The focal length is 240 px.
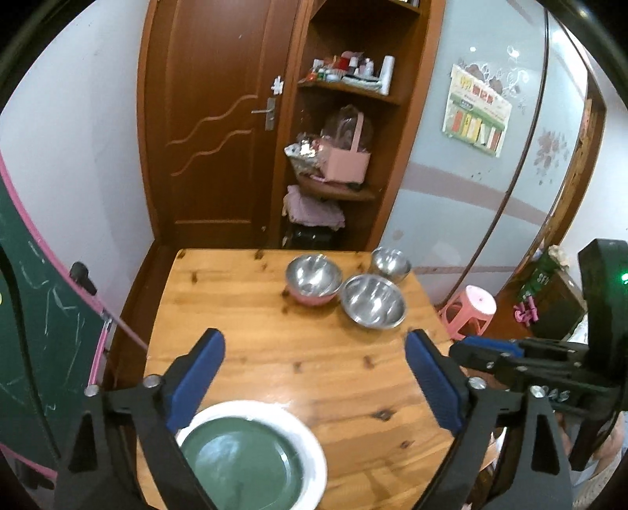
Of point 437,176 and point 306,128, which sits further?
point 306,128

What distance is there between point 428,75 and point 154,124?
4.537 feet

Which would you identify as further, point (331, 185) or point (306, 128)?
point (306, 128)

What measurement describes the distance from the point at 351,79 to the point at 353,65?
0.873 feet

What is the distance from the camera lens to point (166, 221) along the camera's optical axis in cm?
143.3

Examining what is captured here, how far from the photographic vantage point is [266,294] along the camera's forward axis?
53.3 cm

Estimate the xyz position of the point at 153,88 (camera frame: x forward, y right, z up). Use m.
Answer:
(0.842, -0.884, 0.990)

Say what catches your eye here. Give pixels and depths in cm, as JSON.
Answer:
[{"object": "steel bowls", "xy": [373, 300], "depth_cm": 54.7}]

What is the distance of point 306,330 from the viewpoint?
18.84 inches

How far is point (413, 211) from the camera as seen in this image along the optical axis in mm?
957

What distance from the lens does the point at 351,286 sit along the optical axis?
0.536m

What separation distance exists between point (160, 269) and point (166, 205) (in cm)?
42.7

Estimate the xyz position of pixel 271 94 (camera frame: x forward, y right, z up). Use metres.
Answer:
(1.056, -0.220, 0.930)

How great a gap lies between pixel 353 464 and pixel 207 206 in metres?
1.547

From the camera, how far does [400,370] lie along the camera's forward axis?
43.1 cm

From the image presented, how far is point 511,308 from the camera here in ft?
5.371

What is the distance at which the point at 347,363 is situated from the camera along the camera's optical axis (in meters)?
0.432

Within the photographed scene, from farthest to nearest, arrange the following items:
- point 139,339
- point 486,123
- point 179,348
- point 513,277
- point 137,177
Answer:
point 513,277, point 137,177, point 486,123, point 139,339, point 179,348
